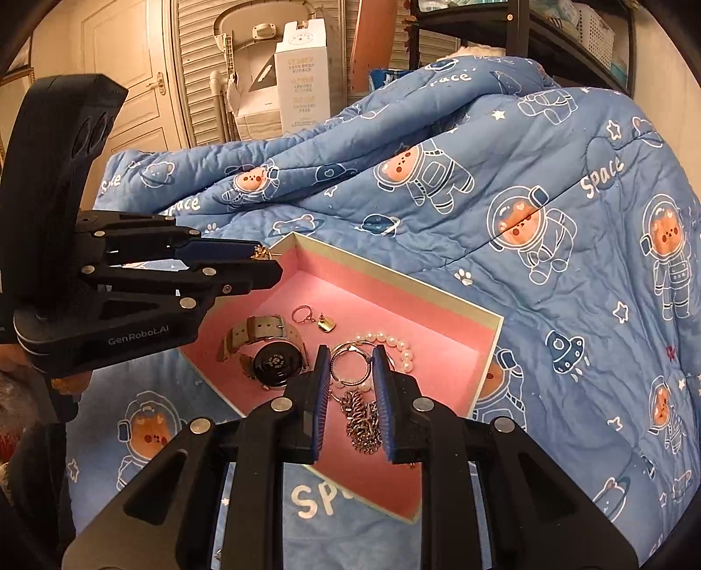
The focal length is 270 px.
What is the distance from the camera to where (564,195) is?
19.6cm

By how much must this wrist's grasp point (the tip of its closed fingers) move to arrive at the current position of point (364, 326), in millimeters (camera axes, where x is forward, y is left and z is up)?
(100, -11, -1)

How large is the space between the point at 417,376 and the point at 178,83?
163.7 cm

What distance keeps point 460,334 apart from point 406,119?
10.09 inches

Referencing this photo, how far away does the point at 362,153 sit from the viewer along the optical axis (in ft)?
1.032

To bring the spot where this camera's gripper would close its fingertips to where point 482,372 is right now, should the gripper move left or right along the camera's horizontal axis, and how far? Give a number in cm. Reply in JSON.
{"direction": "right", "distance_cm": 8.0}

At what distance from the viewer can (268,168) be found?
0.323 metres

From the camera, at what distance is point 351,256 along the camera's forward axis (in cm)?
22.4

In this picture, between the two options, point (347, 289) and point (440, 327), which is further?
point (347, 289)

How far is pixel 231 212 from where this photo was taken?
35.1 cm

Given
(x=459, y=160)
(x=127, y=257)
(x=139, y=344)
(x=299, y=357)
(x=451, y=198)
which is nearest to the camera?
(x=139, y=344)

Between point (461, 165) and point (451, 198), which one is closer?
point (461, 165)

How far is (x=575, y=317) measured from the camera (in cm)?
20.4

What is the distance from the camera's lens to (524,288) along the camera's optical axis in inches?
9.17

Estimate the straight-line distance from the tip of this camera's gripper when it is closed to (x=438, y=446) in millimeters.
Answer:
77

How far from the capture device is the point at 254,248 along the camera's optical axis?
0.163 metres

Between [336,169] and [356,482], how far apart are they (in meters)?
0.330

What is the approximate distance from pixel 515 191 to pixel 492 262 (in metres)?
0.079

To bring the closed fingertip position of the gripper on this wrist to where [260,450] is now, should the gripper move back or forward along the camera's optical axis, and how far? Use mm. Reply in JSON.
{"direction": "back", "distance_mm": 75}

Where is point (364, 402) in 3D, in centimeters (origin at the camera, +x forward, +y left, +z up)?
(17.8, -1.1, -8.5)

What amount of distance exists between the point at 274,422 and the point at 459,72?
43.2cm

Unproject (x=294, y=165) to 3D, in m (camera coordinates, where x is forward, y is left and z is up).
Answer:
(0.316, 0.070, 0.150)

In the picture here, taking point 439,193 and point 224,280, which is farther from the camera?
point 439,193

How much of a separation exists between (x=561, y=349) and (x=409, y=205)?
227 mm

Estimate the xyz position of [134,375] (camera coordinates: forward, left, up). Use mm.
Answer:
(177, 198, -85)

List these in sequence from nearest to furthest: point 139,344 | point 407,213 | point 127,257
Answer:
point 139,344 → point 127,257 → point 407,213

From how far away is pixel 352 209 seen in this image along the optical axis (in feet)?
1.083
